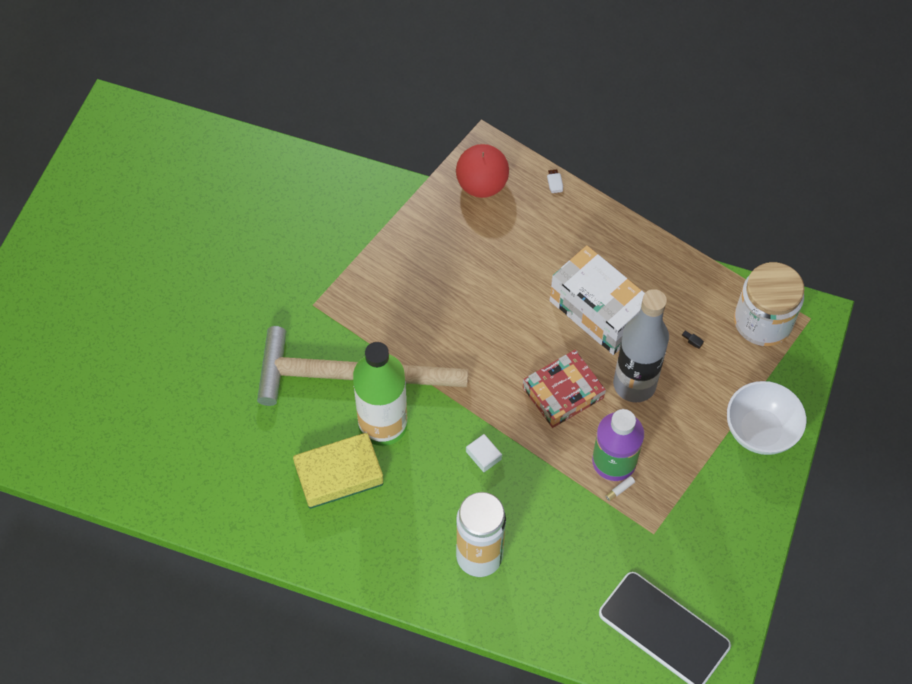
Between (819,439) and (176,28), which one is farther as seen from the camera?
(176,28)

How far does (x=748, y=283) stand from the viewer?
2.11m

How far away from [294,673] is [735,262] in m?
1.15

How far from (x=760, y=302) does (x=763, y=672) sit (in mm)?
812

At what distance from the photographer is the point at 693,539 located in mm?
2038

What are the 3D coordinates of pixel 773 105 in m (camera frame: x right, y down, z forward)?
(0.650, -0.485, 3.179)

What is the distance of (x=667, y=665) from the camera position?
1950 mm

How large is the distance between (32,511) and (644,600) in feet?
4.10

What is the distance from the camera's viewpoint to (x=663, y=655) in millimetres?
1956

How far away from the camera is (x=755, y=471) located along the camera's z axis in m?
2.08

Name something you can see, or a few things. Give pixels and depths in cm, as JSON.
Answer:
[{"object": "phone", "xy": [664, 629], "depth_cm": 197.1}]

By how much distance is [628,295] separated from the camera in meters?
2.13

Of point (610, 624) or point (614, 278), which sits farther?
point (614, 278)

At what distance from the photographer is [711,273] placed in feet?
7.32

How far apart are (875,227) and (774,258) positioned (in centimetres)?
21.7

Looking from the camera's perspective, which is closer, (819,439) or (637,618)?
(637,618)

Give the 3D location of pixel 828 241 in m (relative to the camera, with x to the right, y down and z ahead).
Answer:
(0.726, -0.196, 3.024)

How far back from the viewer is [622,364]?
206.7 centimetres
